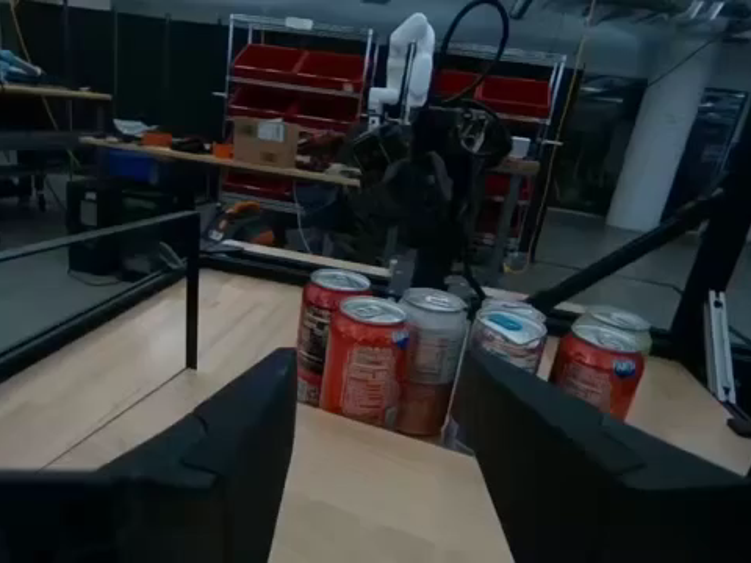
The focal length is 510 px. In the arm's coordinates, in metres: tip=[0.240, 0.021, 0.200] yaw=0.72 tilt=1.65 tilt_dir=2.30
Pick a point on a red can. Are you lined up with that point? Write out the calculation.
Red can: at (368, 338)
Spot straight below the gripper: below the picture
Offset right in the picture ≈ 0.025 m
Offset up in the picture ≈ 0.256 m
Picture right, in the arm's axes = (cos(yaw), sin(yaw)) = (cos(0.72), sin(0.72)) = (0.752, 0.659)
Picture up, in the arm's axes = (-sin(yaw), cos(yaw)) = (-0.659, 0.752)
Move = offset right × picture right + offset up × picture up = 0.025 × (0.752, 0.659) + 0.256 × (-0.659, 0.752) = (-0.150, 0.209) m
Target = tip + move = (0.240, 0.021) + (-0.150, 0.209) = (0.090, 0.230) m
Distance to move = √((-0.150)² + 0.209²) = 0.257 m
Lined up (within 0.02 m)? 0.257 ≥ 0.02, so no
